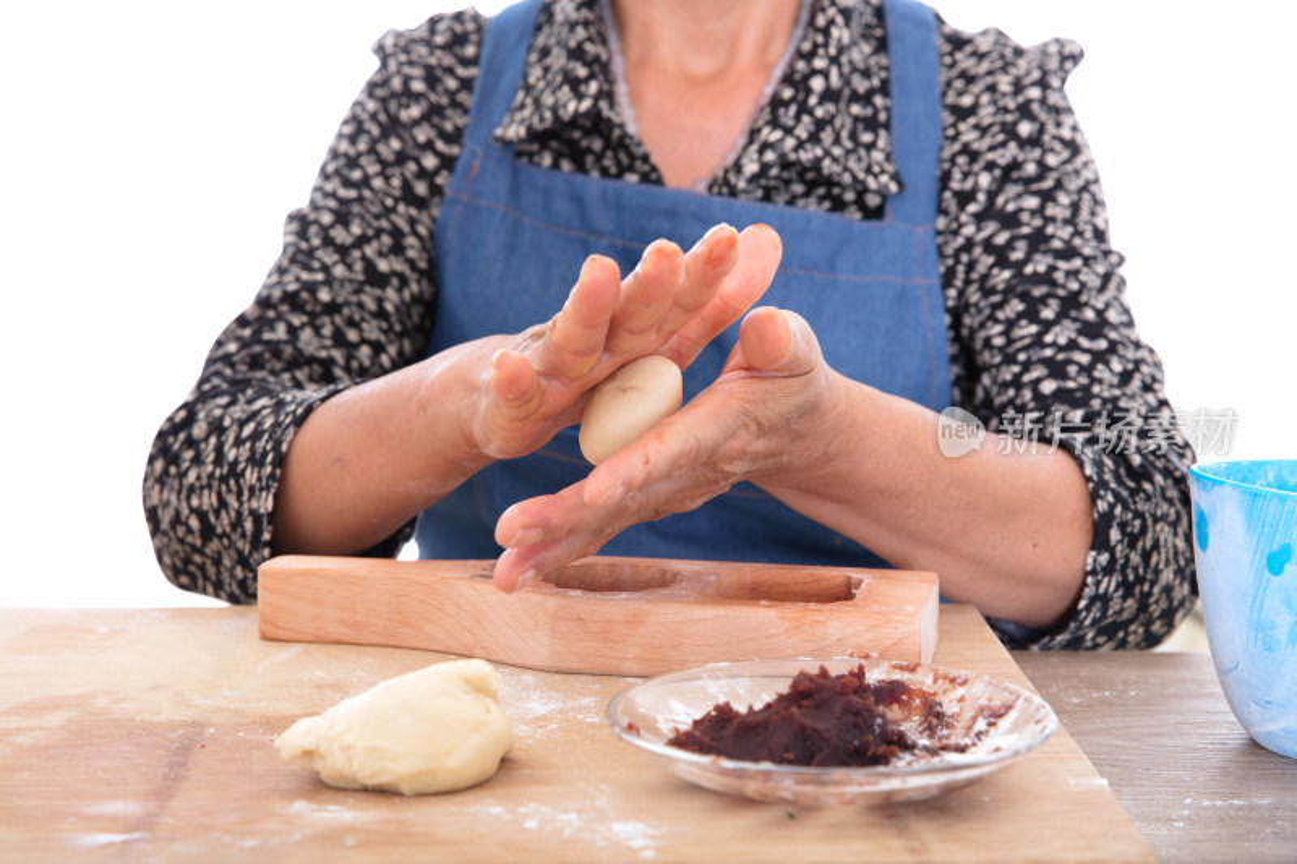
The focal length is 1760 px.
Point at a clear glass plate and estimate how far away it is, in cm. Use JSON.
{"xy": [832, 785], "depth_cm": 73.6}
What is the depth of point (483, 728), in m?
0.802
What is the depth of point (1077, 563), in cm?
110.2
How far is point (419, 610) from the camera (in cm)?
99.0
